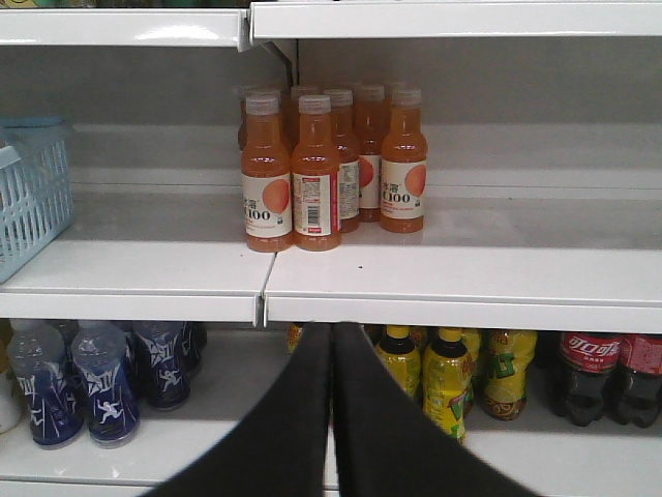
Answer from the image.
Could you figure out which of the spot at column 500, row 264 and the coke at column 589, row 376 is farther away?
coke at column 589, row 376
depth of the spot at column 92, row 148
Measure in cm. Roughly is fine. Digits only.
88
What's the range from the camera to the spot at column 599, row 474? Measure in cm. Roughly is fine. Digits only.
70
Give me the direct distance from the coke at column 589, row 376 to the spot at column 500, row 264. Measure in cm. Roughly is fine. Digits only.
26
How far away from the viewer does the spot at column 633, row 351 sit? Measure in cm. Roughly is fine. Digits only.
73
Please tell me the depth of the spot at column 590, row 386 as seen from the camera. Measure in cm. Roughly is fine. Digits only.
76
